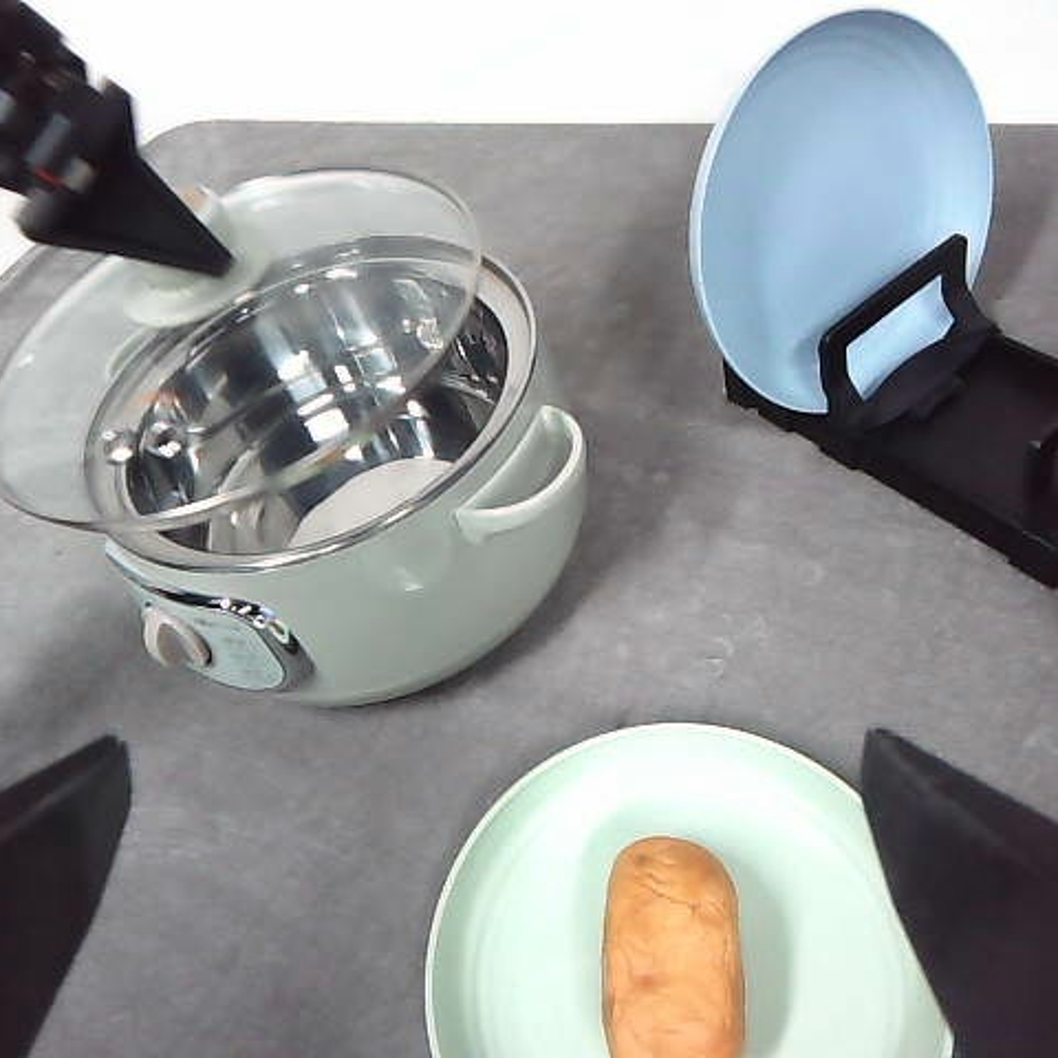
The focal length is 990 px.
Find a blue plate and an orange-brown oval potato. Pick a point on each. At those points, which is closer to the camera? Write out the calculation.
Blue plate: at (845, 164), depth ≈ 53.5 cm
Orange-brown oval potato: at (675, 986), depth ≈ 35.1 cm
Depths: 35.1 < 53.5
Answer: orange-brown oval potato
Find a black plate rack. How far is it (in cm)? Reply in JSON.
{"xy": [1041, 457], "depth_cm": 44.2}
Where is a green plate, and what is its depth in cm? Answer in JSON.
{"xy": [836, 986], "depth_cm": 38.3}
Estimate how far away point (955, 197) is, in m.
0.55
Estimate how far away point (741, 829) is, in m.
0.43
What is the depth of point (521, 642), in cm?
52.9
